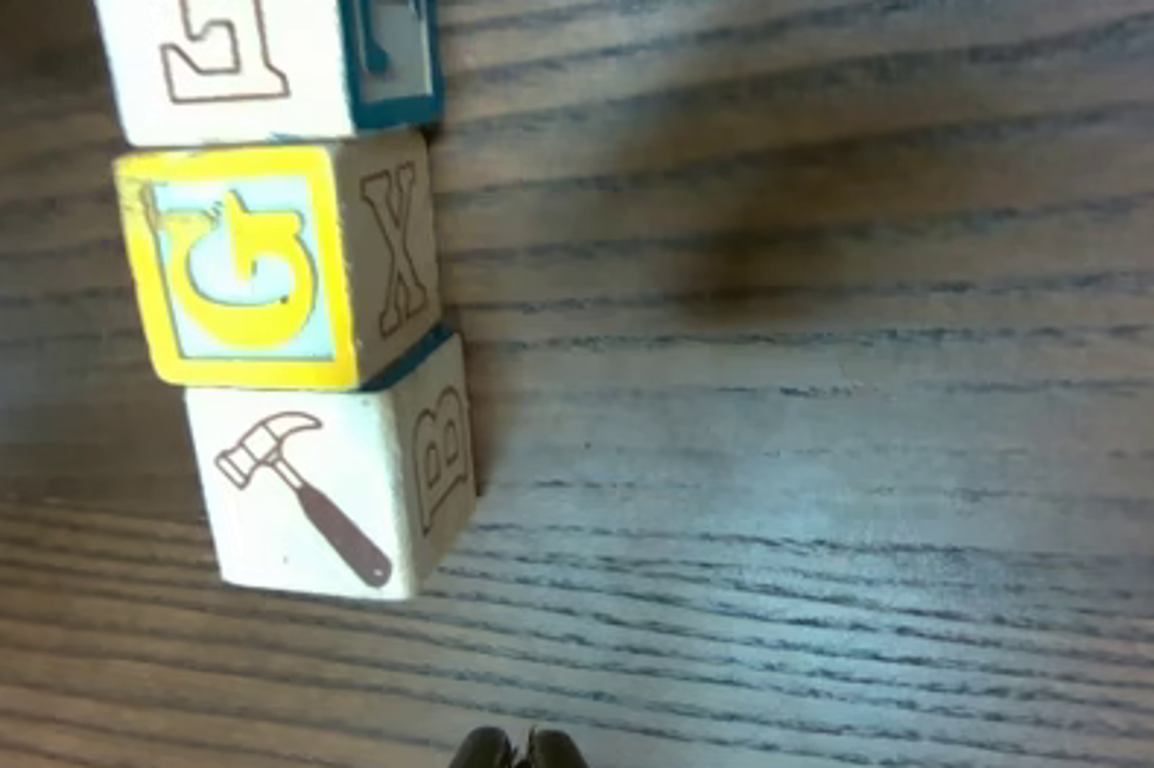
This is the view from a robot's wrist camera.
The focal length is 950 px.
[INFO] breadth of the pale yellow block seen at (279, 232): 4.0 centimetres.
